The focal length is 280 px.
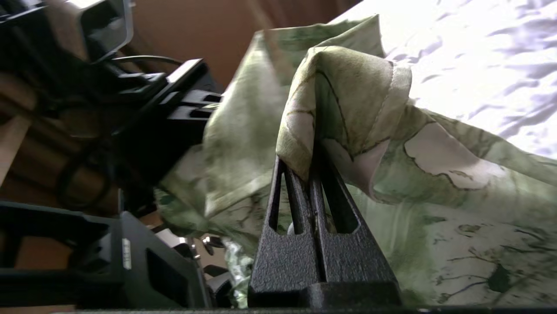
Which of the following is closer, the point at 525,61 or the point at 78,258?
the point at 78,258

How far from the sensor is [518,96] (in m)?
0.445

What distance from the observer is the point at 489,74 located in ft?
1.599

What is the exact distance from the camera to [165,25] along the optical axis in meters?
1.446

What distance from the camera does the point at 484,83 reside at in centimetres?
48.2

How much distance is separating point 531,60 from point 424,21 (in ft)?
0.772

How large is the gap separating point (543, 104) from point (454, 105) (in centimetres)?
11.6

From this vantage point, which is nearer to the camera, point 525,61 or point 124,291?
point 124,291

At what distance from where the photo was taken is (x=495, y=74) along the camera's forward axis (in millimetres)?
482

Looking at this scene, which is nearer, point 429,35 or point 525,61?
point 525,61

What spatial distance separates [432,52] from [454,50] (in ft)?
0.134

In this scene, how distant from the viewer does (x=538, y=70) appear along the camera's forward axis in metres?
0.452

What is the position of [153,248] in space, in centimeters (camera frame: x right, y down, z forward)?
(-21.0, 14.8, 46.3)

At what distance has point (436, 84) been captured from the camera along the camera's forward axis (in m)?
0.527

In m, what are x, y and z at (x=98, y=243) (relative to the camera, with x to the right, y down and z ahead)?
(-0.246, 0.113, 0.377)

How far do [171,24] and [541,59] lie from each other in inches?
59.02

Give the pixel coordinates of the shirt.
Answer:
(435, 182)

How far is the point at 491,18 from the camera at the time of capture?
54.7 centimetres
